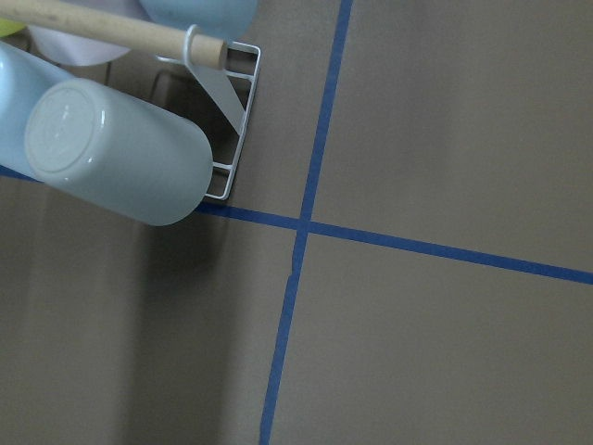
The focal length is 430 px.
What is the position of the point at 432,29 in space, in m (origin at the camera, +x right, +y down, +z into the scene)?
(0.116, -0.166, 0.371)

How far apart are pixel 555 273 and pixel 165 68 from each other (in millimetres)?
380

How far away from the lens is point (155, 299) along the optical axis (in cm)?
36.8

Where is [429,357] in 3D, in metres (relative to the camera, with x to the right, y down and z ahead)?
(0.113, 0.117, 0.369)

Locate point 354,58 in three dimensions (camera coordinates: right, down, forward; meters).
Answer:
(0.049, -0.140, 0.370)

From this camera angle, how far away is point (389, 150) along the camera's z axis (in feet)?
1.21

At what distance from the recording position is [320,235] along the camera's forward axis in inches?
14.54

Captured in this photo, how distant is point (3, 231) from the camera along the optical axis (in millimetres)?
368

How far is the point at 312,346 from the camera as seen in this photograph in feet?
1.21

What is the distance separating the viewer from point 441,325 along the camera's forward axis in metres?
0.37

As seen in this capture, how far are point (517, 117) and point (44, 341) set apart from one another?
0.45 metres

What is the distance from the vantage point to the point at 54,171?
210mm

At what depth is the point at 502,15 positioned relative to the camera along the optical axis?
0.37m

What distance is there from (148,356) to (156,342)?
14 mm

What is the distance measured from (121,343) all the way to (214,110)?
0.707ft

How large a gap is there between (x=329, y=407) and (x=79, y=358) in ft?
0.72

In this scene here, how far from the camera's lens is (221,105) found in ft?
0.89

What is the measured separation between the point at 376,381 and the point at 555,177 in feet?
0.77
